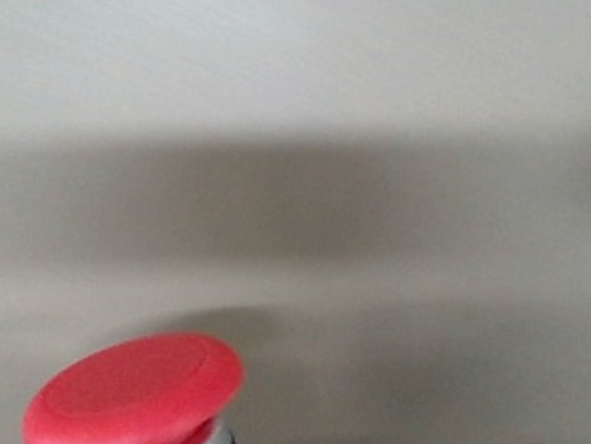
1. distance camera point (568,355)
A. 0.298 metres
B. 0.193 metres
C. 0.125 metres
B
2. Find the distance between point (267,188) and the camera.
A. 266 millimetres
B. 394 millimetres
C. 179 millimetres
C
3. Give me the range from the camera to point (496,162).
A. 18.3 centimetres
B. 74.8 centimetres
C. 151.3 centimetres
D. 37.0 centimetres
A
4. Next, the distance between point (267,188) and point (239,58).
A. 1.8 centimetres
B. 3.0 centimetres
B
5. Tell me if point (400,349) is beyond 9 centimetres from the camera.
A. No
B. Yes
B
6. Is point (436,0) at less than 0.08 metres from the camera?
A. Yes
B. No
B
